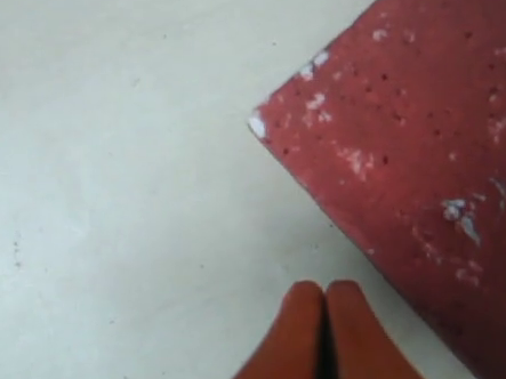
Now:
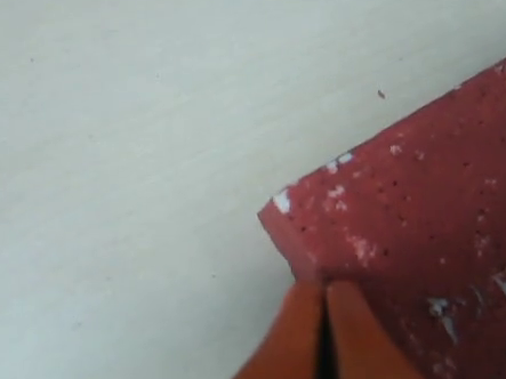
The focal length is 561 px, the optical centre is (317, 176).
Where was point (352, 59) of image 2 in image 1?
out of view
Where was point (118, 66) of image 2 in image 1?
out of view
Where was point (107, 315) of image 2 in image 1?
[169, 83]
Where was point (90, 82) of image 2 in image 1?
out of view
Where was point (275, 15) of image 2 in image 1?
out of view
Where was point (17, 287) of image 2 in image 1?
[77, 45]
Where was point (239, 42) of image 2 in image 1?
out of view
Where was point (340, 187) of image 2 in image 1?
moved
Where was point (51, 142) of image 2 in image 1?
out of view
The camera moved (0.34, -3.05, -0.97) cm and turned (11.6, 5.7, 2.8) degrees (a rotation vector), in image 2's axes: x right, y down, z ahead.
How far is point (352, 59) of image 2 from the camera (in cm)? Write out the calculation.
Match in image 1: out of view, so can't triangulate
Depth ≈ 18.3 cm
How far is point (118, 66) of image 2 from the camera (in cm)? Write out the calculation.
Match in image 1: out of view, so can't triangulate
Depth ≈ 16.7 cm
